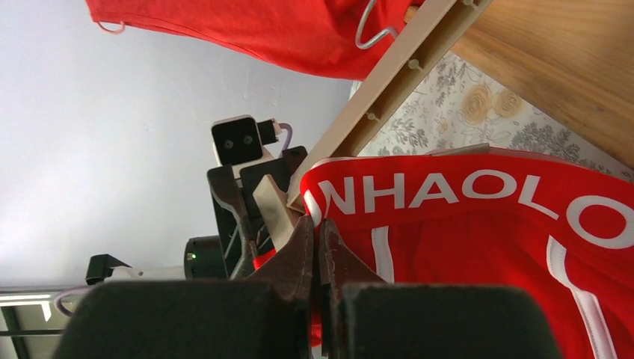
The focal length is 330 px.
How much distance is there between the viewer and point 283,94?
68.4cm

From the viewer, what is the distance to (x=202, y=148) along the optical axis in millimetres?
709

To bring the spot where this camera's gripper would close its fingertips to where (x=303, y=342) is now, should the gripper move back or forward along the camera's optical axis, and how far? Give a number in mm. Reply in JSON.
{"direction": "back", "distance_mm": 91}

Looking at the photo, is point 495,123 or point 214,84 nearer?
point 495,123

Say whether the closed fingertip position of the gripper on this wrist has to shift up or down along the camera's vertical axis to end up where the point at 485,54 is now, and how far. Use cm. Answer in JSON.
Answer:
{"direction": "up", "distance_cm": 11.1}

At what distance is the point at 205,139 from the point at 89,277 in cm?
37.8

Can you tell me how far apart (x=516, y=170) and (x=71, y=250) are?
0.94m

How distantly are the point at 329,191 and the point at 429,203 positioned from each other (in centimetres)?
5.2

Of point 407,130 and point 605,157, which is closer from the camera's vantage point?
point 605,157

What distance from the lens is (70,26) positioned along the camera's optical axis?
555 mm

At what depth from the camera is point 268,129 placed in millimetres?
312

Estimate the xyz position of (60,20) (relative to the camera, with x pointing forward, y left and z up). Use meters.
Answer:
(0.549, 0.444, 0.278)

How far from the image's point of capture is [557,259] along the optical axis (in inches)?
6.45

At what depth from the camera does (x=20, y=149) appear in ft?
2.09

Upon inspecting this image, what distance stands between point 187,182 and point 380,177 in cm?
67.6

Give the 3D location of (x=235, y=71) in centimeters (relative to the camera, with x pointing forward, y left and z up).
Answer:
(64.4, 16.9, 22.3)

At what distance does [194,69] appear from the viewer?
0.63m

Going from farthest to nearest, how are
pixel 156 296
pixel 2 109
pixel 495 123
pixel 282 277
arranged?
1. pixel 2 109
2. pixel 495 123
3. pixel 282 277
4. pixel 156 296

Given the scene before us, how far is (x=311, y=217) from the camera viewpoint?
137mm

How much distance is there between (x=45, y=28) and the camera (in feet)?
1.80

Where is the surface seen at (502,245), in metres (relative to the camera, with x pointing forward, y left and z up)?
(0.171, -0.097, -0.033)

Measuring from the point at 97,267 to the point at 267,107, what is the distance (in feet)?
1.41

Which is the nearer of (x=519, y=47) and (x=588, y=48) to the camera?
(x=588, y=48)

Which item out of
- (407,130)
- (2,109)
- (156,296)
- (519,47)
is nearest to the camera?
(156,296)

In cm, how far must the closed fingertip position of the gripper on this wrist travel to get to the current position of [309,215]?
1.1

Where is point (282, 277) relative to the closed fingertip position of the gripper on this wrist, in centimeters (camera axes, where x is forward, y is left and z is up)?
(-7.2, 0.8, -0.5)

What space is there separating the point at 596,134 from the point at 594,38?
0.311ft
